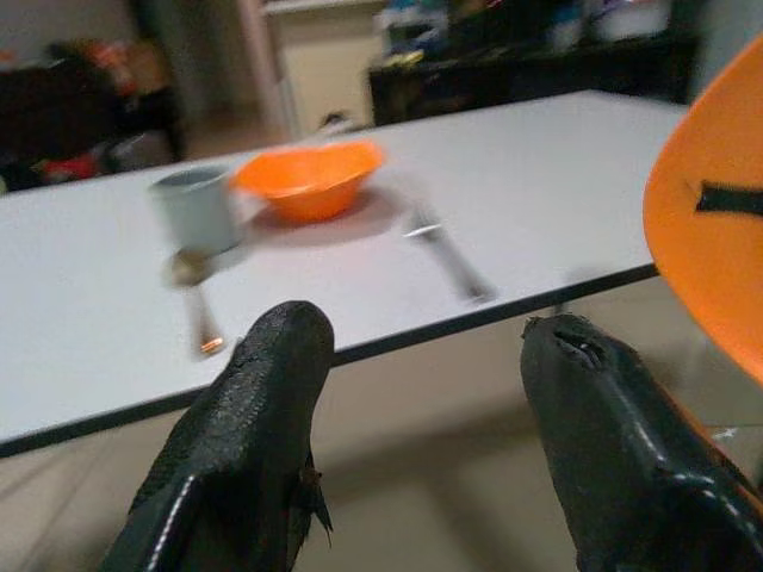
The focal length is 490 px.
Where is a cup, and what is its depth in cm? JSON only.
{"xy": [192, 197], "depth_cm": 47.5}
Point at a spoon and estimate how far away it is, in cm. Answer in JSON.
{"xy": [188, 267], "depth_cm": 46.6}
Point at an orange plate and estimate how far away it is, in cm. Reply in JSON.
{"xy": [708, 253], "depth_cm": 28.4}
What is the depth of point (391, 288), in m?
0.404
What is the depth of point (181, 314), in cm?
39.9
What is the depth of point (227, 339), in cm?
36.3
